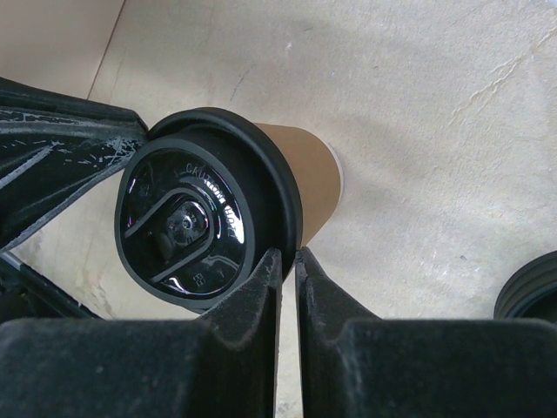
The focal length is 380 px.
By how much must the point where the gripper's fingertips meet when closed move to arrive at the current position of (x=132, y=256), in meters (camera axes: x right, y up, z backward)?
(-0.067, -0.003, -0.016)

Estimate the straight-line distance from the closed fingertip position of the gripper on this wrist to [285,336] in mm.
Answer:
154

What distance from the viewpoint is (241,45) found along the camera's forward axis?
238mm

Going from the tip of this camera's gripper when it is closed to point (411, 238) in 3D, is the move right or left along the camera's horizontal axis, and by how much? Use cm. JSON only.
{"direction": "right", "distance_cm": 7.3}

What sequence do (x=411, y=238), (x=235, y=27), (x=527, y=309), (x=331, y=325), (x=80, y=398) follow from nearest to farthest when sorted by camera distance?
(x=80, y=398) < (x=331, y=325) < (x=527, y=309) < (x=411, y=238) < (x=235, y=27)

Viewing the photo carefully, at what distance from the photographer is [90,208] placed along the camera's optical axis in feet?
1.185

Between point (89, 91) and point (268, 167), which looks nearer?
point (268, 167)

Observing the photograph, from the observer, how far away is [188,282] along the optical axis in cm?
15.7

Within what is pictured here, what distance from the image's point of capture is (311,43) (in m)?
0.216

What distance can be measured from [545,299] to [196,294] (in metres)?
0.151

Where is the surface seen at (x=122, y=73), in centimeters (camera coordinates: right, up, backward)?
(-12.0, 10.4, -29.5)

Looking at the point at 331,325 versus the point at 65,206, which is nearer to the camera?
the point at 331,325

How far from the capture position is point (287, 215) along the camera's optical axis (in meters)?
0.144

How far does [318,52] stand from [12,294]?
0.430m

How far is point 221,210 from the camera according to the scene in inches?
5.63

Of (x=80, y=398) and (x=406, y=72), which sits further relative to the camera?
(x=406, y=72)

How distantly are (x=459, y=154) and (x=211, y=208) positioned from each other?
0.131 metres

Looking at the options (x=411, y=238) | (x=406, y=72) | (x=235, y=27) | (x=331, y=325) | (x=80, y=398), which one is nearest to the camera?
(x=80, y=398)

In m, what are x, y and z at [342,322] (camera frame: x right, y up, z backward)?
(0.013, -0.023, -0.075)

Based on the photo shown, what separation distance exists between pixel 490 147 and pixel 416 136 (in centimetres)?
3.7

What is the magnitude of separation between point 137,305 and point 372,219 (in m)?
0.253

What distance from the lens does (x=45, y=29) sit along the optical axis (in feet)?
0.823

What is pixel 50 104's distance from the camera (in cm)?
14.9

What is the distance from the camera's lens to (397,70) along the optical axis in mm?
197

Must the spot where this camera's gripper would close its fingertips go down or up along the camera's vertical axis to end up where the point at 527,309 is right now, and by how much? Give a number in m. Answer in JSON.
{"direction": "down", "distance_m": 0.027}

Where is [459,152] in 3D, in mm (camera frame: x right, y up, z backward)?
(93, 29, -192)

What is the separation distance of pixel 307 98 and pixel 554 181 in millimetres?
136
